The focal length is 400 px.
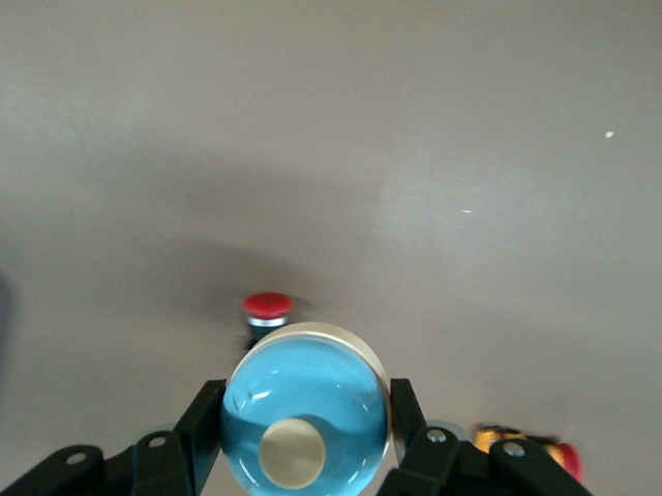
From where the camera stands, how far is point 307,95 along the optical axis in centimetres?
31.6

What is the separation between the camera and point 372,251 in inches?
13.05

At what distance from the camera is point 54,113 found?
320 mm

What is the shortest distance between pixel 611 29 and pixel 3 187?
0.503m

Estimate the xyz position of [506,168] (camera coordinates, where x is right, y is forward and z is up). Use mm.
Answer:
(140, 323, 65)

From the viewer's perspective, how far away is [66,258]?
1.098ft

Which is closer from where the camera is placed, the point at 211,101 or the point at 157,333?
the point at 211,101

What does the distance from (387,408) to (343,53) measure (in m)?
0.271

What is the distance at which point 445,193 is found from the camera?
12.81 inches

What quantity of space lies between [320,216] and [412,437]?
229mm

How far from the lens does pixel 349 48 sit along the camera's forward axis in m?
0.312

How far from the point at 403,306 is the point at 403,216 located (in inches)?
2.97

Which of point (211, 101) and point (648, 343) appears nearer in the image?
point (211, 101)

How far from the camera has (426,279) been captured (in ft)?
1.096

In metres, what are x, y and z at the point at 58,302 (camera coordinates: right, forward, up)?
(-0.235, 0.340, -0.045)

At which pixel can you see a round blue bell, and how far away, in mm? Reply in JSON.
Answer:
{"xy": [305, 404], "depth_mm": 127}

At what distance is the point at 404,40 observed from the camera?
1.019 ft

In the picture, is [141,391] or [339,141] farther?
[141,391]
